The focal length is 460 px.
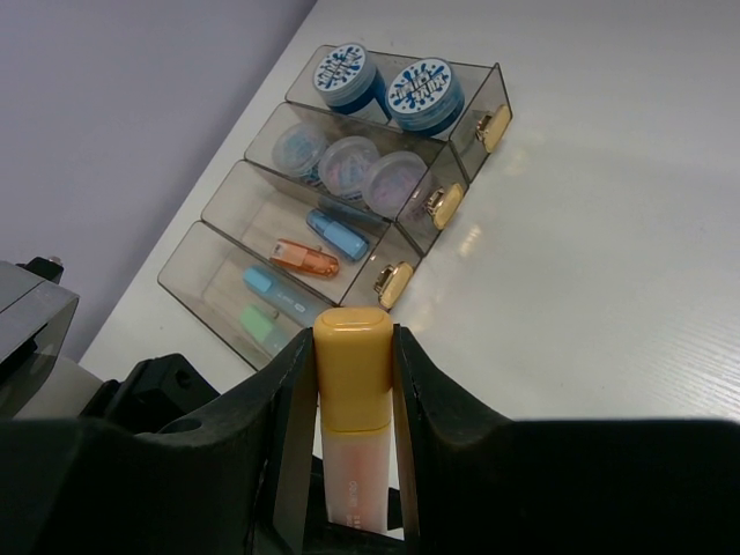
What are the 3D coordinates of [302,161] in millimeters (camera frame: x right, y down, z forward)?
(-70, -120, 456)

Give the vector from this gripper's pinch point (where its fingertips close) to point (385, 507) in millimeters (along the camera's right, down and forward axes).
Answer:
(10, 64, 19)

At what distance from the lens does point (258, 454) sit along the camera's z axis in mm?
68

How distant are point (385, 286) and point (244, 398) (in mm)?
270

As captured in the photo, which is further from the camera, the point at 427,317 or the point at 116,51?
the point at 116,51

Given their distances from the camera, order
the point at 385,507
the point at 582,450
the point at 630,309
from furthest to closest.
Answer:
1. the point at 630,309
2. the point at 385,507
3. the point at 582,450

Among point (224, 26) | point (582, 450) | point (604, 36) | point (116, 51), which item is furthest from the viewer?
point (224, 26)

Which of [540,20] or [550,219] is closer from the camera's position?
[550,219]

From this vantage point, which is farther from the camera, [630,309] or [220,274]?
[220,274]

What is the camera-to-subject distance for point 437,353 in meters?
0.365

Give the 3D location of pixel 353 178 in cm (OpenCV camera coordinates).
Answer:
(-1.7, -9.3, 41.5)

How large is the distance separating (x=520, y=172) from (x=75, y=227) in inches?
19.91

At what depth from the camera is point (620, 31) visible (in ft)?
1.342

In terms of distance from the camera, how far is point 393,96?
1.310 ft

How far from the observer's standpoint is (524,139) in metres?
0.408

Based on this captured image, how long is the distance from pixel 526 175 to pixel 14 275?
1.204 ft

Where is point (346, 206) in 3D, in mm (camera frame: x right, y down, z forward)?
(-23, -65, 399)

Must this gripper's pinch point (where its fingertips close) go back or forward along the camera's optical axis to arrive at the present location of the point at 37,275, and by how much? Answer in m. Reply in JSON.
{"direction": "back", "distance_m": 0.025}

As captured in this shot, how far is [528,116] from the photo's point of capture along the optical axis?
0.416 metres

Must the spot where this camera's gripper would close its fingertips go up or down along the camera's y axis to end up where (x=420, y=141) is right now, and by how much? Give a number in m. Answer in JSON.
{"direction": "up", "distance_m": 0.136}

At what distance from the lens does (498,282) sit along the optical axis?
365mm

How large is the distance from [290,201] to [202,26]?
0.268 metres

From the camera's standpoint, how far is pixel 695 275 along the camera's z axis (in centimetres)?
30.4

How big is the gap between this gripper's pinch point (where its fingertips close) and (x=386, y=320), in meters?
0.021

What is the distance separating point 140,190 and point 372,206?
361 millimetres

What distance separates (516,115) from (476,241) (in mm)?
133

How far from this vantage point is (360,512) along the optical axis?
161mm
